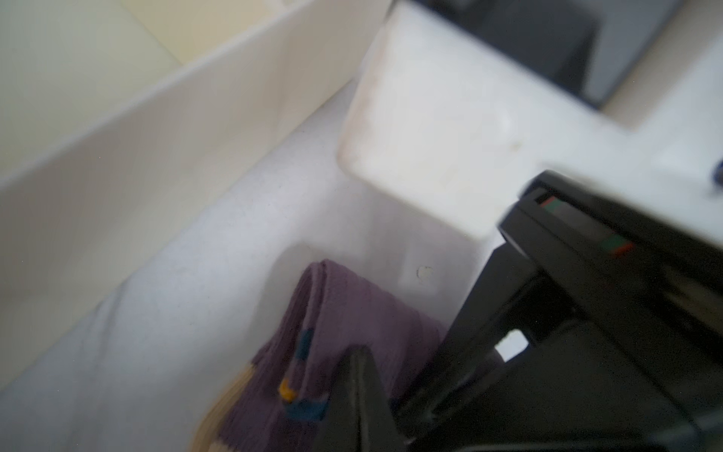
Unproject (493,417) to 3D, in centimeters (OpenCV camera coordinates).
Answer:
(3.5, 4.8, 6.6)

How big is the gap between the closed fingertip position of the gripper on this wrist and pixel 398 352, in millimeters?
17

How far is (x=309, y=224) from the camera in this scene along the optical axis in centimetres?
11.6

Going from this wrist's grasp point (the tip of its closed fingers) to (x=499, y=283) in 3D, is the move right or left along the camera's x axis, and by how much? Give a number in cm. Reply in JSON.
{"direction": "right", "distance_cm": 4.7}

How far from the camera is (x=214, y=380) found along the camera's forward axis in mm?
92

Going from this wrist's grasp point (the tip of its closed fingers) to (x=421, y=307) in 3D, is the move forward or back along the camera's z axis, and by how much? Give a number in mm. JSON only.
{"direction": "forward", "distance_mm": 39}

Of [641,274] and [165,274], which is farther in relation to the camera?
[165,274]

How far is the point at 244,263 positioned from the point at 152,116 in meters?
0.069

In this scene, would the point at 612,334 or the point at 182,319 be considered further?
the point at 182,319

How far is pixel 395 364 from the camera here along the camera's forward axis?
0.095 metres

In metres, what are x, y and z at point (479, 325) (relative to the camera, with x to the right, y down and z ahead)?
(0.039, 0.032, 0.082)

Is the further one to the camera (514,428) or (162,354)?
(162,354)

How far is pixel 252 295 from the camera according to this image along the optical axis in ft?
0.334

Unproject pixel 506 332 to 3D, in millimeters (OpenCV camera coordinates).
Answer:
(46, 32, 78)

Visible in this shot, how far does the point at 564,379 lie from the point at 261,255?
0.101 meters

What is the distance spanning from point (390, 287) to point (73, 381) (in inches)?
4.57

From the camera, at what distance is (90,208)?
4.7cm

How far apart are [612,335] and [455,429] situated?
0.157 ft

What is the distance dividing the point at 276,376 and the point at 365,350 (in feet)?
0.112

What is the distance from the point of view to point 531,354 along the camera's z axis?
0.066 metres

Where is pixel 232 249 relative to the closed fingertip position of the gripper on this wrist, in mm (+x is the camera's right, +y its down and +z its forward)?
(-50, -40, 8)

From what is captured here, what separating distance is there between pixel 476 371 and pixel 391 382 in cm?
3.1

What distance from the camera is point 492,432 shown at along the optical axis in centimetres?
6.5

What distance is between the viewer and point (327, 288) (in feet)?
0.309

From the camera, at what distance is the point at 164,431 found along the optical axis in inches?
3.31
